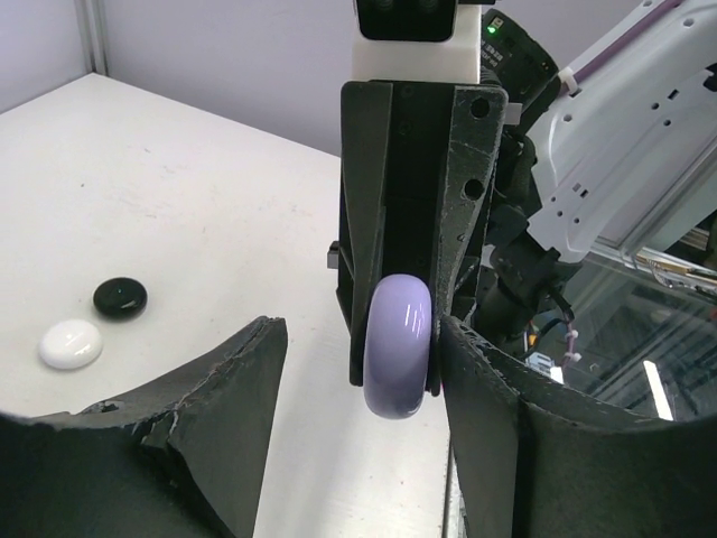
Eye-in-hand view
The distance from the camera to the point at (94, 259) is 48.5 centimeters.
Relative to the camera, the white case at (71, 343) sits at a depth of 39.2 centimeters.
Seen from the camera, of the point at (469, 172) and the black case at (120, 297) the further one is the black case at (120, 297).
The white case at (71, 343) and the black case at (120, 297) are 6.3 centimeters apart.
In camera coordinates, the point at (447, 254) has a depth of 16.7 centimeters.
